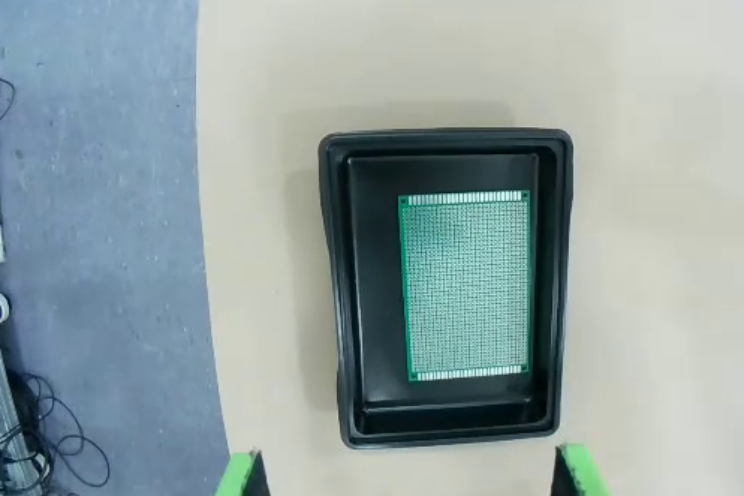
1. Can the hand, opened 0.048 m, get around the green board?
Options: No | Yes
No
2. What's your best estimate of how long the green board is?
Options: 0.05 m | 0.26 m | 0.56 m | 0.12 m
0.12 m
